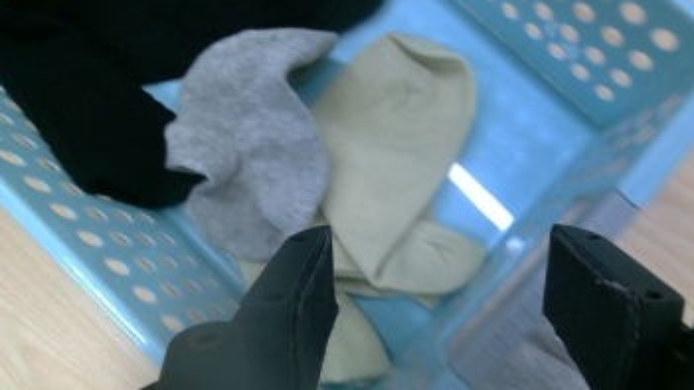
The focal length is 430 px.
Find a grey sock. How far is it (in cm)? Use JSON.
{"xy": [242, 135], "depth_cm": 20.7}
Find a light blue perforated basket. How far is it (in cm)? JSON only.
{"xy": [607, 68], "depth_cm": 18.8}
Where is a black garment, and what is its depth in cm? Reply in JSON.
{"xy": [78, 48], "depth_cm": 22.1}
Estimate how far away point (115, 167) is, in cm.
19.5
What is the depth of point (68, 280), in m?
0.230
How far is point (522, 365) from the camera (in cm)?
21.0
